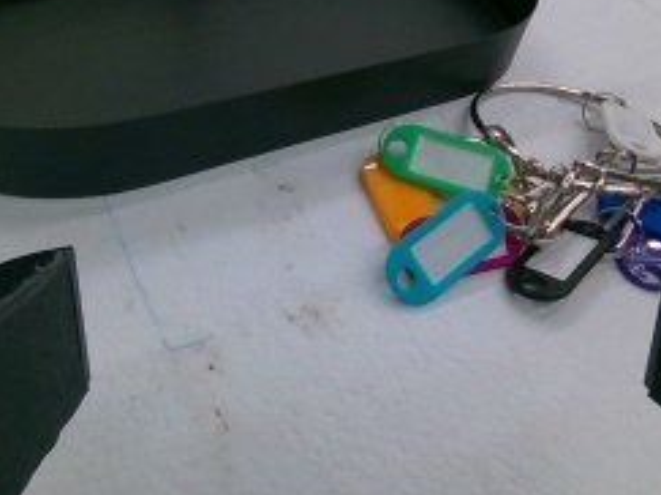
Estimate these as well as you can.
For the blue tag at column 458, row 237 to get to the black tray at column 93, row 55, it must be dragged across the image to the left.
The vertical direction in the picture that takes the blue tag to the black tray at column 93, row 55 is up.
